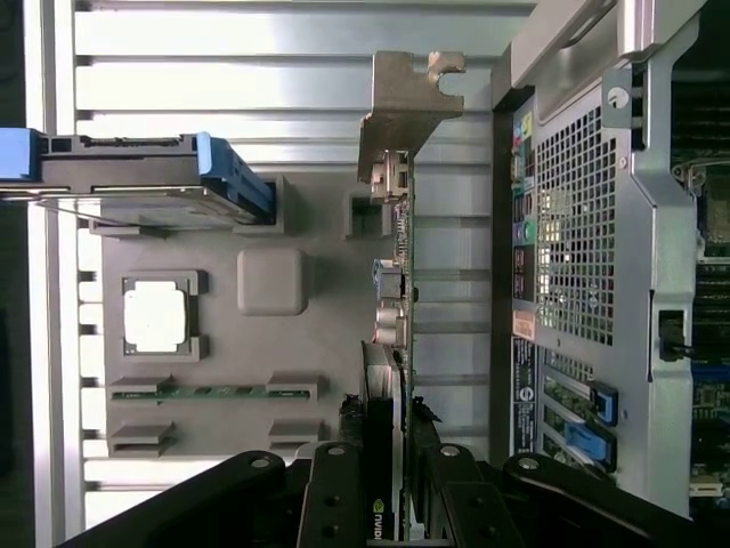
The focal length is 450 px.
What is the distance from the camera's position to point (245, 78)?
33.2cm

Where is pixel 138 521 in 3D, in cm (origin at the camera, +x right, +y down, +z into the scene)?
(-4.0, 4.3, 7.9)

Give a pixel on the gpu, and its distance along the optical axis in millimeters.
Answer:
(402, 297), 150 millimeters

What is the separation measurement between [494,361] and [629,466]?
0.470 ft

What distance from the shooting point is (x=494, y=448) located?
330 mm

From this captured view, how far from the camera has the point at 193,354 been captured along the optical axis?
0.32 m

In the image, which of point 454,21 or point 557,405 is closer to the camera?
point 557,405

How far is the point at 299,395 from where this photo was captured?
1.018 ft

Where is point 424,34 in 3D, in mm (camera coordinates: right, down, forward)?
(45, -182, 332)

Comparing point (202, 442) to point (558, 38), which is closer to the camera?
point (558, 38)

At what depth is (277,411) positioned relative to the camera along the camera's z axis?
0.33 m

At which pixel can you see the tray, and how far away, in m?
(331, 343), 0.336 m

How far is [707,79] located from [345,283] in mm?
296

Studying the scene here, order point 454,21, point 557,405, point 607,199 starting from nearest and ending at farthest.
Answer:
point 607,199, point 557,405, point 454,21

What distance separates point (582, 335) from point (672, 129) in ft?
0.65

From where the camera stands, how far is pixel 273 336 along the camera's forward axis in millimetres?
334

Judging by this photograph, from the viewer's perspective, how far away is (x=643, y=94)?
0.19m

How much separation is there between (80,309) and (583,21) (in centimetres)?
36.9

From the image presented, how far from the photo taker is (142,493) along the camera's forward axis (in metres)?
0.34
